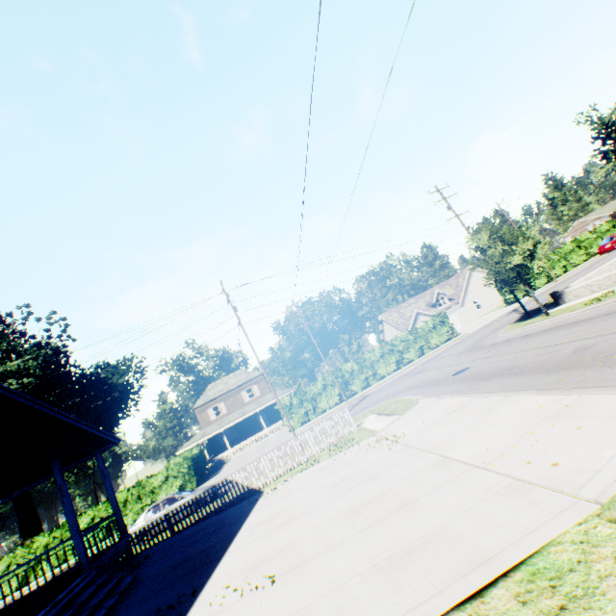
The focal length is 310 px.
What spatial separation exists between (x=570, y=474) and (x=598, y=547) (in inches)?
62.4

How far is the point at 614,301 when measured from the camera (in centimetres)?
1415

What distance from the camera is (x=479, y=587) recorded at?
3.97 metres

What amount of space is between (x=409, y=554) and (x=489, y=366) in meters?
12.2

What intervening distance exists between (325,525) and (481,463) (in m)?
3.81

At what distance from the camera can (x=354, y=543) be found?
19.3 ft

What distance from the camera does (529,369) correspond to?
11203 mm

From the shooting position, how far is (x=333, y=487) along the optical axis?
30.9 ft

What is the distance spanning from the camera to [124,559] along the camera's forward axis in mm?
10891

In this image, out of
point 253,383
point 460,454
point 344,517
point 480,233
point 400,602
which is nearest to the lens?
point 400,602

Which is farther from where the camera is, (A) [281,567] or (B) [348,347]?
(B) [348,347]

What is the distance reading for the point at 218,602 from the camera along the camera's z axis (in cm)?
593

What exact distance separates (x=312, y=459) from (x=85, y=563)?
9381 millimetres

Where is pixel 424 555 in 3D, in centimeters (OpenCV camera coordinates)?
(179, 380, 472)

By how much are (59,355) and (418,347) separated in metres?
54.1

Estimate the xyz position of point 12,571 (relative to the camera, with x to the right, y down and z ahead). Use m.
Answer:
(-10.46, 9.30, 10.88)

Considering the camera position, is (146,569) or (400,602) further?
(146,569)

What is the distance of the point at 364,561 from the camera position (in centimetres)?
522

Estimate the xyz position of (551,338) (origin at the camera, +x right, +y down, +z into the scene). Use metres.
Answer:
(10.84, 1.35, 13.69)

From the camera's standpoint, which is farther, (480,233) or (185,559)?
(480,233)

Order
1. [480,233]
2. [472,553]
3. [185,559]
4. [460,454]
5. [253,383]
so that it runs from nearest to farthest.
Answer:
[472,553] < [460,454] < [185,559] < [480,233] < [253,383]

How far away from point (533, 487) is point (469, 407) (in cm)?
558

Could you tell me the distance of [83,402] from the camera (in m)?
49.6
